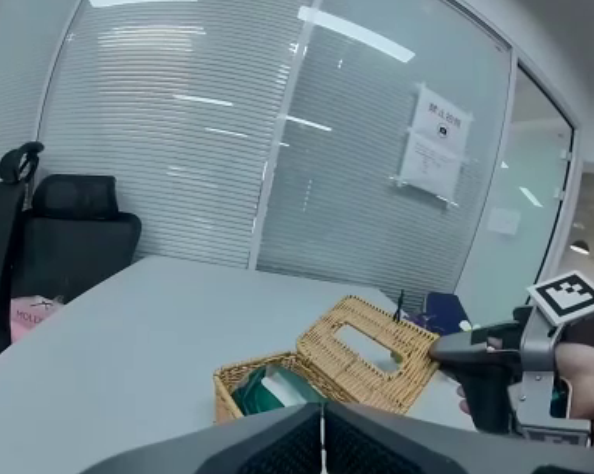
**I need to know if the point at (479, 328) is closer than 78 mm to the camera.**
No

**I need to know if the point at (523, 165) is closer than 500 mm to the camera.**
No

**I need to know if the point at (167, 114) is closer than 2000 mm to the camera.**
Yes

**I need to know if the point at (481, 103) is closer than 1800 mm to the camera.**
Yes

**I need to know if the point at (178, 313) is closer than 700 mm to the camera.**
Yes

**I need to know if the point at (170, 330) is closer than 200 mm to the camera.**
No

